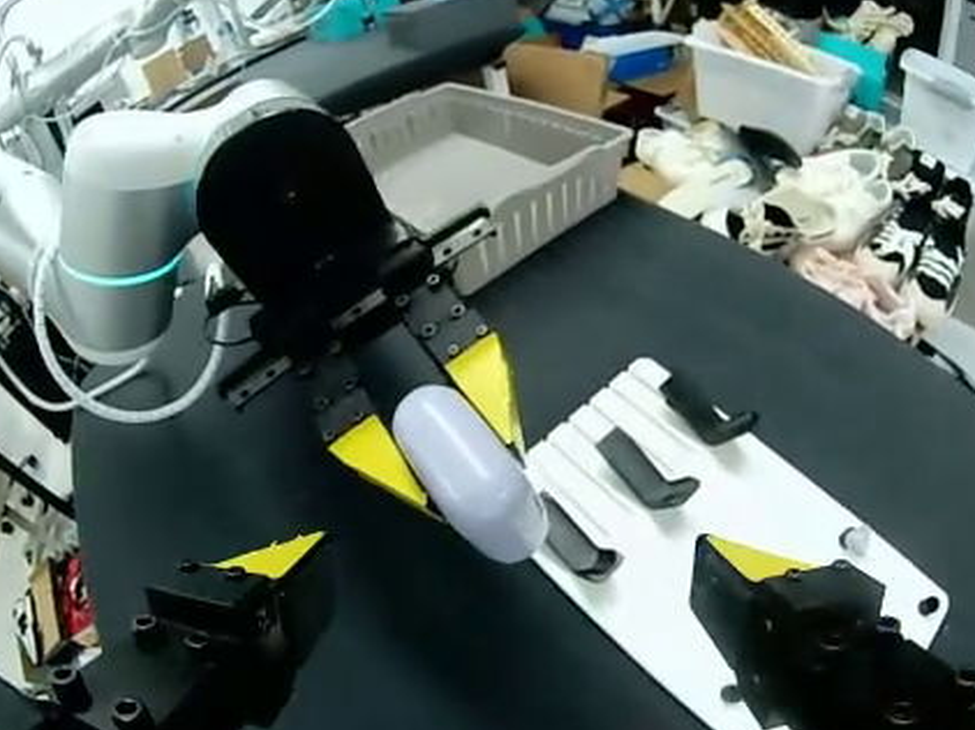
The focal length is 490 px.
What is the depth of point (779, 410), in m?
0.319
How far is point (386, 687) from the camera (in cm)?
24.0
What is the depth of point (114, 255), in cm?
21.9
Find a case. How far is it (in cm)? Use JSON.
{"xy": [465, 467], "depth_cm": 11.6}
